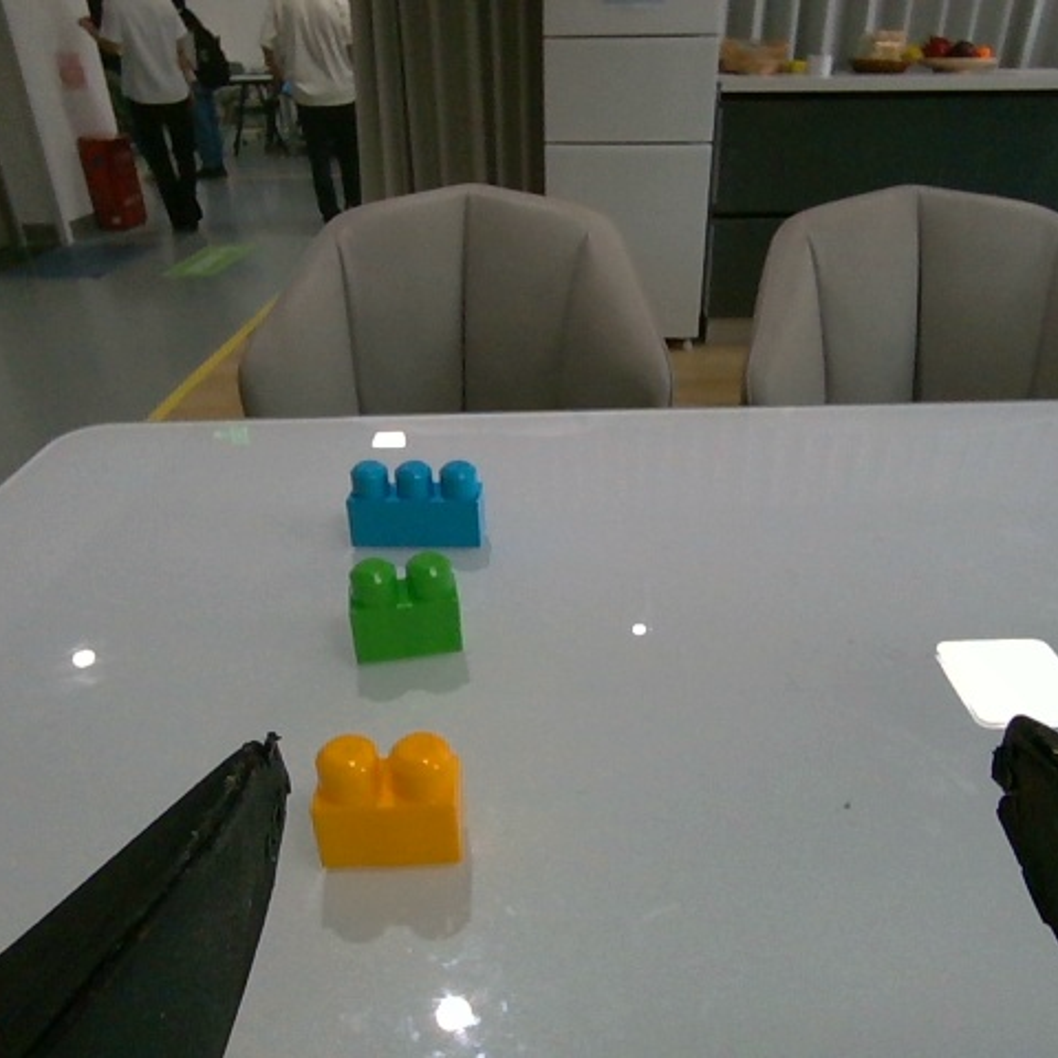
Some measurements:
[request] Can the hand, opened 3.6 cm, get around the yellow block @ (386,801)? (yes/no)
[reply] No.
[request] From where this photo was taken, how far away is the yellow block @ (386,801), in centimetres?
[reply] Approx. 37.7 cm.
